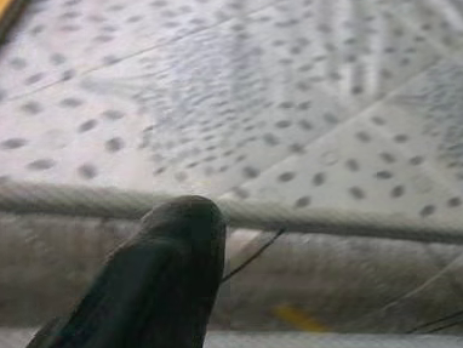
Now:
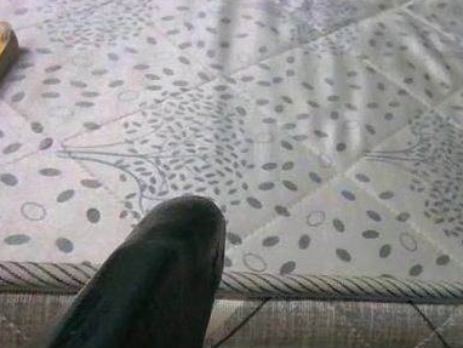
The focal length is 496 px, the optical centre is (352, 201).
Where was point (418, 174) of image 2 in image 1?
[433, 119]
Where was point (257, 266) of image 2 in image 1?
[274, 198]
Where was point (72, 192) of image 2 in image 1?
[94, 122]
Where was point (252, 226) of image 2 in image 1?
[269, 161]
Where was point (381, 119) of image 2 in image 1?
[397, 64]
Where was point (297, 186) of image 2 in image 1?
[313, 125]
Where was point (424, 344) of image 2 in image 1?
[433, 282]
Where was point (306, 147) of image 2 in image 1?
[322, 88]
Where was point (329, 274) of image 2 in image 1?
[342, 210]
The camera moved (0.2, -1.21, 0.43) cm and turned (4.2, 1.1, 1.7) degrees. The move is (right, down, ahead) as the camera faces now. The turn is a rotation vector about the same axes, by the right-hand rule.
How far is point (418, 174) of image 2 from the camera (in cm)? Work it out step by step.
In image 1: (433, 119)
Lens distortion: small
With the camera's turn undone = (433, 119) rotated by (-4.2, -1.1, -1.7) degrees = (421, 154)
Shift in y = 154 - 174 = -20 px
Pixels from centre = 154 - 201 = -47 px
Depth = (focal length * move down - pixels from centre * move ahead) / shift = (496 * (-1.21) - (-47) * 0.43) / (-20) = (-600.16 - (-20.21)) / (-20) = -579.95 / (-20) = 29.0 cm
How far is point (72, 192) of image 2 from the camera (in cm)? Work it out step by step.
In image 1: (94, 122)
Lens distortion: small
With the camera's turn undone = (94, 122) rotated by (-4.2, -1.1, -1.7) degrees = (82, 166)
Shift in y = 166 - 192 = -26 px
Pixels from centre = 166 - 201 = -35 px
Depth = (focal length * move down - pixels from centre * move ahead) / shift = (496 * (-1.21) - (-35) * 0.43) / (-26) = (-600.16 - (-15.05)) / (-26) = -585.11 / (-26) = 22.5 cm
